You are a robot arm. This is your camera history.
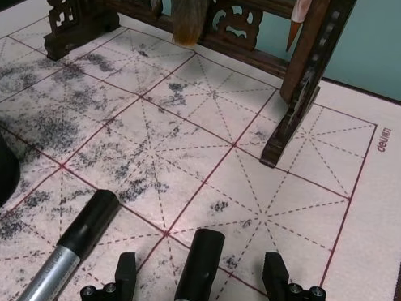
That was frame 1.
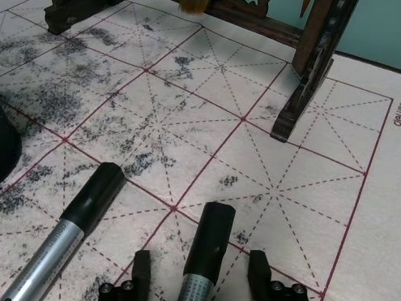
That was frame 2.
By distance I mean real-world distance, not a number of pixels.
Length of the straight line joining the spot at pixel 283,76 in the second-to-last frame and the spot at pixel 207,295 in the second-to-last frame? 173 millimeters
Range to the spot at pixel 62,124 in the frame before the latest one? 269 millimeters
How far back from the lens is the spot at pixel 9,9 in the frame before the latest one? 401 millimeters
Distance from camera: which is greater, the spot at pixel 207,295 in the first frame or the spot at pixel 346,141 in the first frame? the spot at pixel 346,141 in the first frame
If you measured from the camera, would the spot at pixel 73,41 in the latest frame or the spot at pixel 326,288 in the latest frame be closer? the spot at pixel 326,288 in the latest frame
